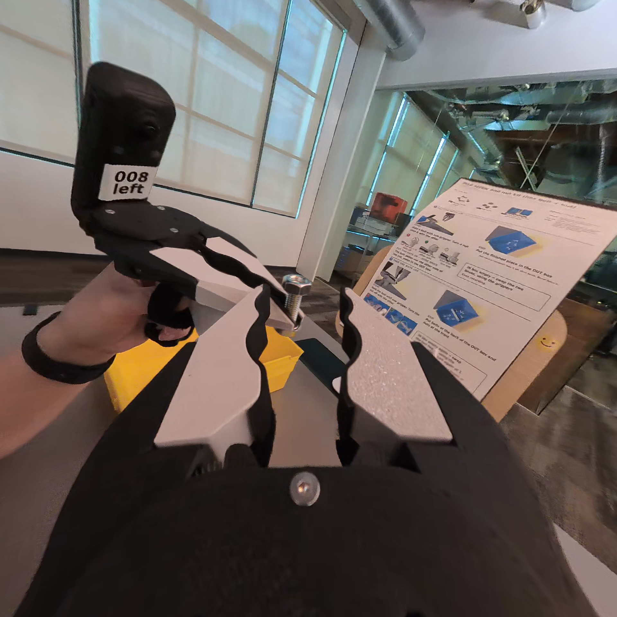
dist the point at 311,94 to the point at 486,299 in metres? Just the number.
3.57

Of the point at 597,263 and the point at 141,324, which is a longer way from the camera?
point at 597,263

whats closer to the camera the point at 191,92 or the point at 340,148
point at 191,92

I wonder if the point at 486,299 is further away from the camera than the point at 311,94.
No.

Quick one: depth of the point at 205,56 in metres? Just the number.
2.27

